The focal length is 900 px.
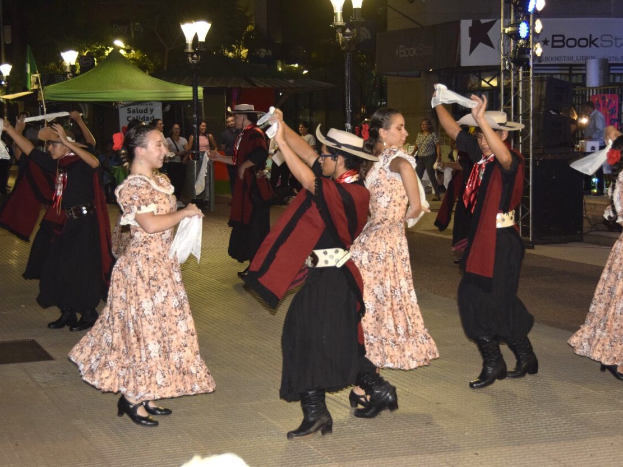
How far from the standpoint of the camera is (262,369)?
6.84 m

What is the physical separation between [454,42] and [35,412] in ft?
53.3

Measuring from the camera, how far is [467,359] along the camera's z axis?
704cm

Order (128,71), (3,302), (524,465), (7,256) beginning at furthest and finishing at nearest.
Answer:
1. (128,71)
2. (7,256)
3. (3,302)
4. (524,465)

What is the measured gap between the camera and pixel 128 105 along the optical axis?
22.0 meters

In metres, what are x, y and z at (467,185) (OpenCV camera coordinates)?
(1.13, -0.34, 6.50)

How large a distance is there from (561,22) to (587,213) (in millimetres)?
6668

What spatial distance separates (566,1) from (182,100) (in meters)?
10.6

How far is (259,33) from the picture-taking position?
32.2 meters

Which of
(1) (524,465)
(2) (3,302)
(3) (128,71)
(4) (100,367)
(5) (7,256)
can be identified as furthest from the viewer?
(3) (128,71)

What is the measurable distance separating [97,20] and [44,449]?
3482 centimetres

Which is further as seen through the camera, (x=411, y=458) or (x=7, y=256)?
(x=7, y=256)

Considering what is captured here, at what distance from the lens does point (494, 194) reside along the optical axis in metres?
6.01

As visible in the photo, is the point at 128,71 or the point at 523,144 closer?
the point at 523,144

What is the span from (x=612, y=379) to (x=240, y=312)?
3.82 m

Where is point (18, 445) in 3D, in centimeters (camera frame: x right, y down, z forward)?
(-168, 122, 517)

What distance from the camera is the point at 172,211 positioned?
558 cm

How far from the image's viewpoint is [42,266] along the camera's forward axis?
27.6ft

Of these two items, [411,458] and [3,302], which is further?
[3,302]

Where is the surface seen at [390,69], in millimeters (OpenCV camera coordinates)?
(2008, -4173, 22847)

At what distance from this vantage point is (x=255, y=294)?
388 inches

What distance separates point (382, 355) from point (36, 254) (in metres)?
4.12

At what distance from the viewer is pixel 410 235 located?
47.8ft
